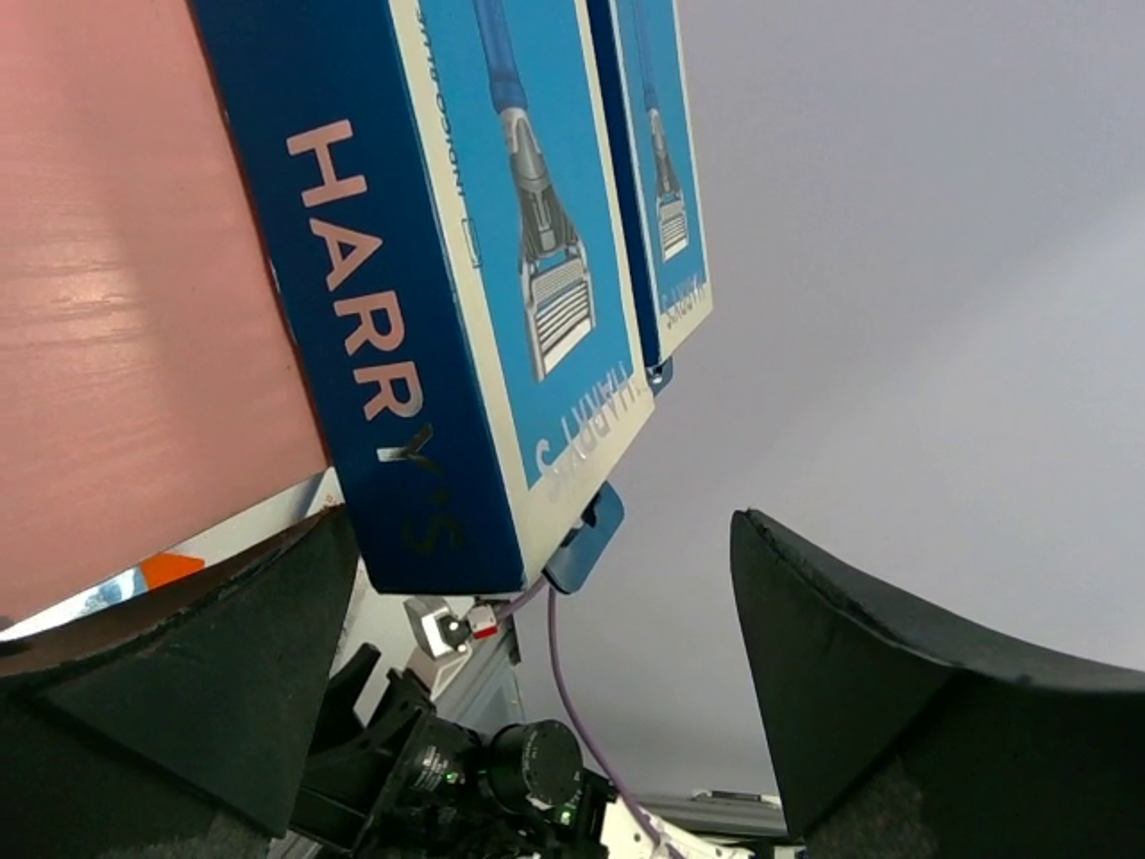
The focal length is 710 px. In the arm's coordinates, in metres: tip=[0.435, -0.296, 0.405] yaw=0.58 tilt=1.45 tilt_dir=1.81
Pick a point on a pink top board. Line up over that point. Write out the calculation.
Pink top board: at (156, 416)
Where the gripper would land: (545, 518)
Error right in the image ≈ -0.070 m
Error up in the image ≈ 0.003 m
Image right, in the arm's axes = (cos(yaw), sin(yaw)) = (cos(0.58), sin(0.58)) = (0.836, 0.548)
Image up, in the arm's axes = (-sin(yaw), cos(yaw)) = (-0.548, 0.836)
Move = error right * image right + error up * image up = -0.070 * (0.836, 0.548) + 0.003 * (-0.548, 0.836) = (-0.060, -0.036) m
Goal = tip + move = (0.435, -0.296) + (-0.060, -0.036) = (0.375, -0.332) m
Length of the move = sqrt((-0.060)^2 + (-0.036)^2) = 0.070 m
Lined up already (within 0.02 m)? 0.070 >= 0.02, so no
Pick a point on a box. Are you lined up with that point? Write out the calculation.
Box: at (423, 142)
Where the gripper would land: (545, 518)
Error right in the image ≈ -0.061 m
Error up in the image ≈ 0.047 m
Image right, in the arm's axes = (cos(yaw), sin(yaw)) = (cos(0.58), sin(0.58)) = (0.836, 0.548)
Image up, in the arm's axes = (-sin(yaw), cos(yaw)) = (-0.548, 0.836)
Move = error right * image right + error up * image up = -0.061 * (0.836, 0.548) + 0.047 * (-0.548, 0.836) = (-0.077, 0.006) m
Goal = tip + move = (0.435, -0.296) + (-0.077, 0.006) = (0.358, -0.290) m
Length of the move = sqrt((-0.077)^2 + 0.006^2) = 0.077 m
Lined up (within 0.02 m)? 0.077 >= 0.02, so no
